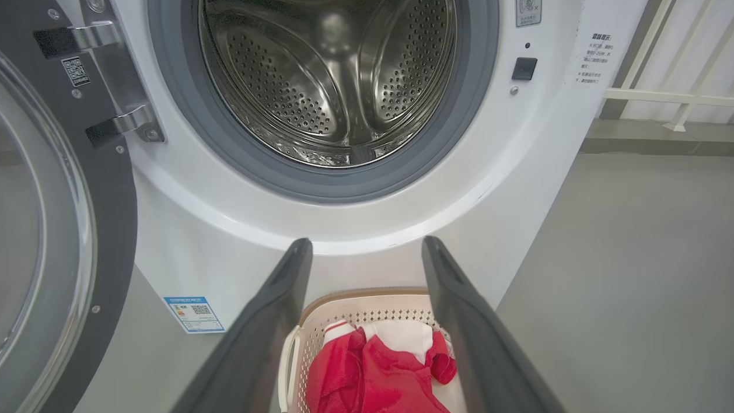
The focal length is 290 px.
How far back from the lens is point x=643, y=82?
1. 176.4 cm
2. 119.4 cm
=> 2. 119.4 cm
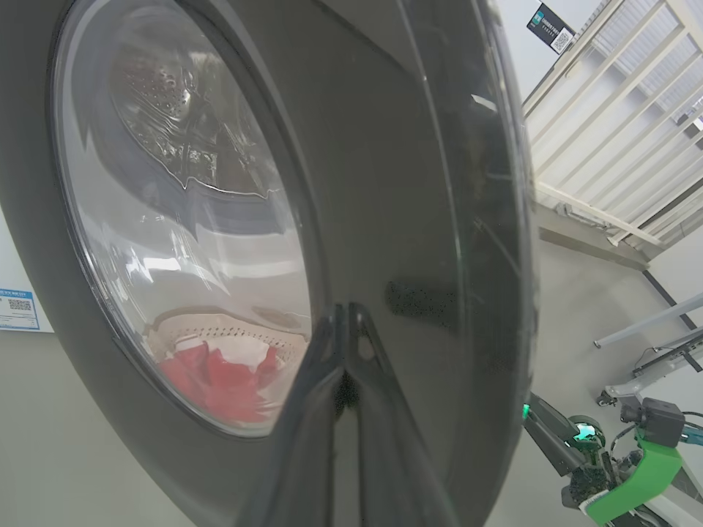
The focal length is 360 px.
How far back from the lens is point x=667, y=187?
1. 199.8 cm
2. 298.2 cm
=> 1. 199.8 cm
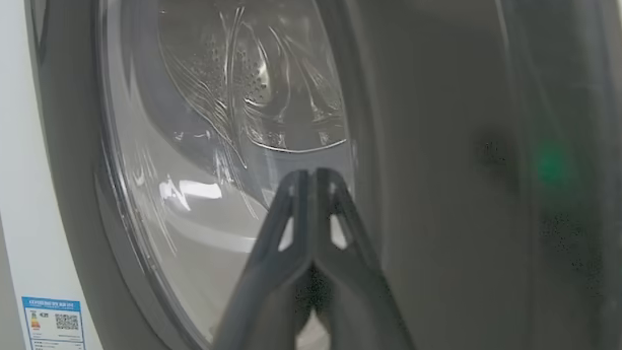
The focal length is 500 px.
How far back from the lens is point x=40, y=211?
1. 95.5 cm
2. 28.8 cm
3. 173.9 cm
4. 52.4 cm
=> 4. 52.4 cm
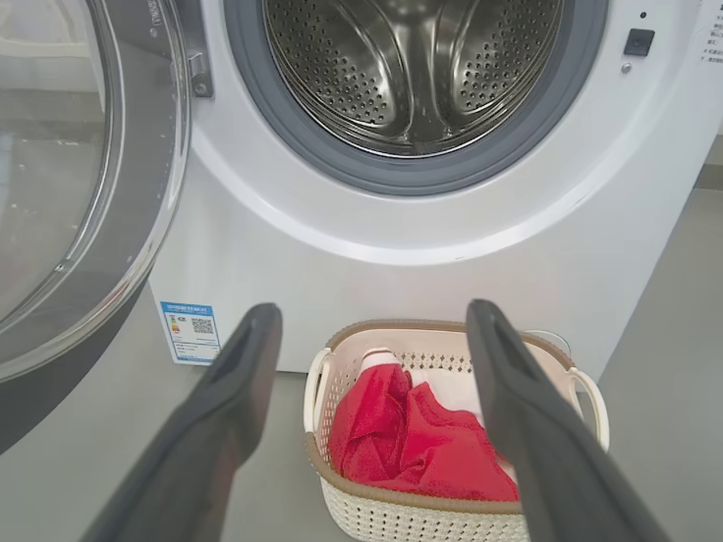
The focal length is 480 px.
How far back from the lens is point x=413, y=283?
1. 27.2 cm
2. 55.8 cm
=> 2. 55.8 cm
